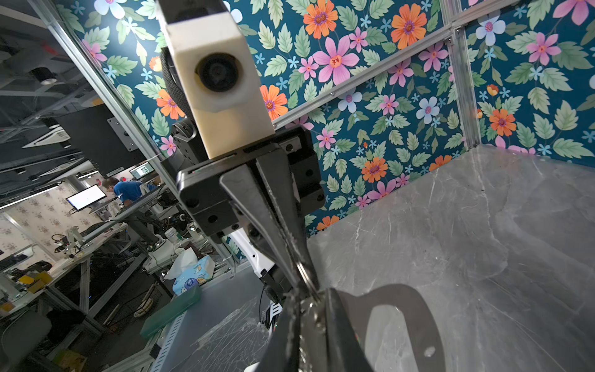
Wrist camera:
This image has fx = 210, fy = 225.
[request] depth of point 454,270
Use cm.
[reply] 43.5
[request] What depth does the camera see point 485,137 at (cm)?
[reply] 75.6
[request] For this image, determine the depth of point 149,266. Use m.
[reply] 1.142
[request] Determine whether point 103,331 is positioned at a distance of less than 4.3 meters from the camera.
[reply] yes
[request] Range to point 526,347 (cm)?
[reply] 30.1
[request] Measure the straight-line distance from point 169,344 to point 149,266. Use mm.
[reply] 687
